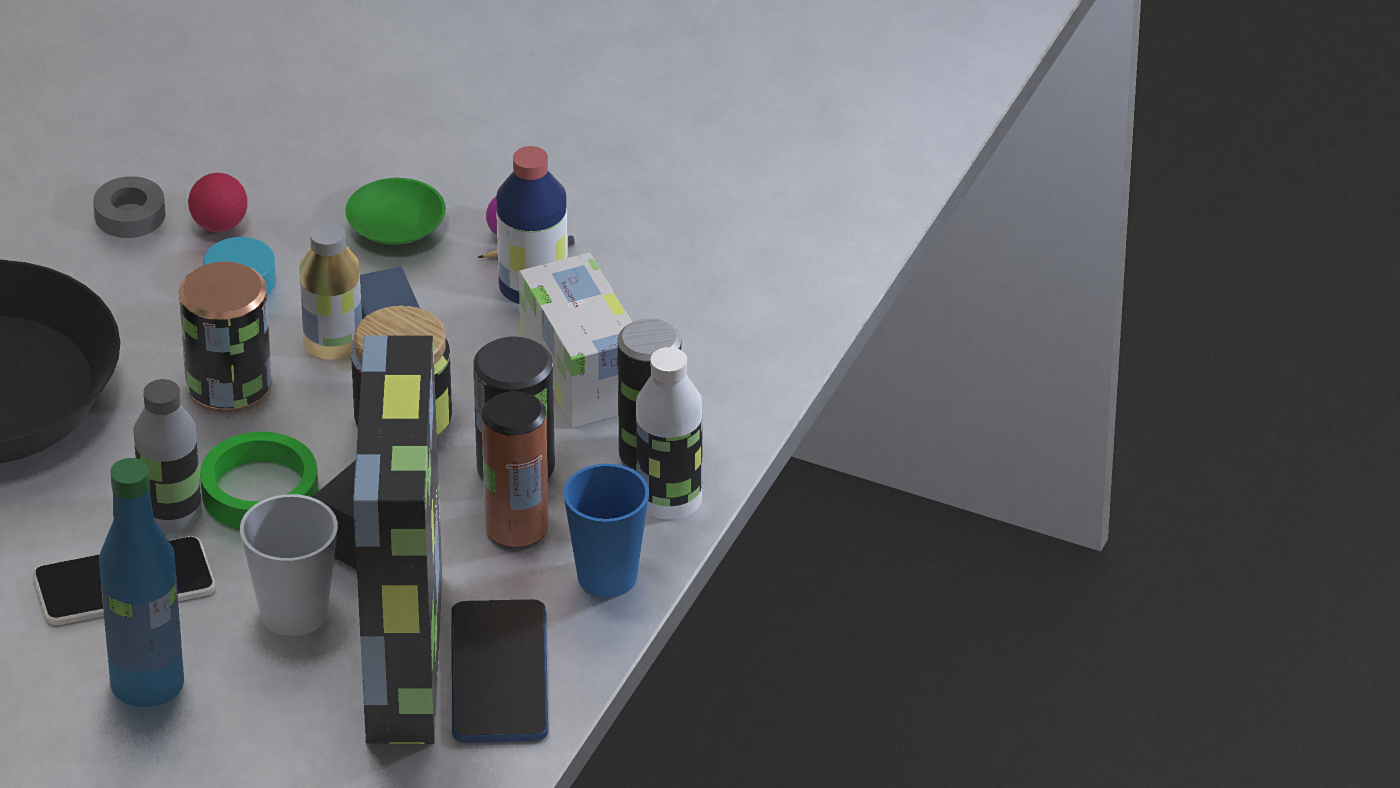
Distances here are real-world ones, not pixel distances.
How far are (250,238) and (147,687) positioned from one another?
1.836 feet

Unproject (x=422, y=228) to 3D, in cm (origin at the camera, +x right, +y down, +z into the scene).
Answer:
(-24.4, -14.6, 532.0)

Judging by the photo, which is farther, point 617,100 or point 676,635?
point 676,635

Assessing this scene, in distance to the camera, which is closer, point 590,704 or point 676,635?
point 590,704

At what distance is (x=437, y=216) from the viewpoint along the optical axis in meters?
5.32

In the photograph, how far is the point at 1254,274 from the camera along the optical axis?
6.50 metres

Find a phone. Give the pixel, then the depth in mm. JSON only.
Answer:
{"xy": [499, 671], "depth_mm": 4897}

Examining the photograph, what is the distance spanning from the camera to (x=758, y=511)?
6.22 m

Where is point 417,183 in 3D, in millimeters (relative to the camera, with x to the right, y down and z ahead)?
(-250, -186, 5345)

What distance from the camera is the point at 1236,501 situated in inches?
245.33

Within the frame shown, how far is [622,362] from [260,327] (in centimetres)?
32.1

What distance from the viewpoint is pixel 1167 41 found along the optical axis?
6804 mm

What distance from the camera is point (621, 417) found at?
16.599 feet

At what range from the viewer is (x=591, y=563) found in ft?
16.23

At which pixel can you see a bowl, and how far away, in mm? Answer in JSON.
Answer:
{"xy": [395, 210], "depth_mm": 5339}

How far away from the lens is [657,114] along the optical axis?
5447mm

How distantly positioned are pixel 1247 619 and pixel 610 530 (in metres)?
1.35

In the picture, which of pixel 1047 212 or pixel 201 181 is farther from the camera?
pixel 1047 212

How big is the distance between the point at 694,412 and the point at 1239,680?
1216mm
